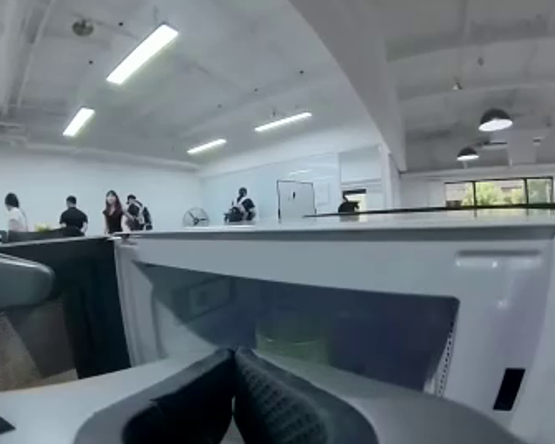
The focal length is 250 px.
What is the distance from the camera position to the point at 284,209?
5679 millimetres

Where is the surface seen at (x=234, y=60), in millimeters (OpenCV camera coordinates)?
(-731, -3100, 4262)

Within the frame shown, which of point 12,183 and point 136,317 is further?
point 12,183

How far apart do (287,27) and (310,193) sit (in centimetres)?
380.9

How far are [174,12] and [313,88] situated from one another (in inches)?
137.95

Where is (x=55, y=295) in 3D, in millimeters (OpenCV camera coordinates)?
(-227, 78, 192)

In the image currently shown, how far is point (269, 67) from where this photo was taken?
4650mm

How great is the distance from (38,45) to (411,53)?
20.823ft

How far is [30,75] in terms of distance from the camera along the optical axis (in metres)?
2.792

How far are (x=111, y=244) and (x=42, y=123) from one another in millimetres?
6674

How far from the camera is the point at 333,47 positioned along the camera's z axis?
5.630 ft

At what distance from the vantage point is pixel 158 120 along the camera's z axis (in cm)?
599.9

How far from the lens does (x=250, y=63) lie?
175.68 inches

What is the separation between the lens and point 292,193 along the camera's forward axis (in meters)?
5.904

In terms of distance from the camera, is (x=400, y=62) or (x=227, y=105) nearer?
(x=400, y=62)

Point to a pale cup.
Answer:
[297, 337]

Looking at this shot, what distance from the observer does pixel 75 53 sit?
2.811 m
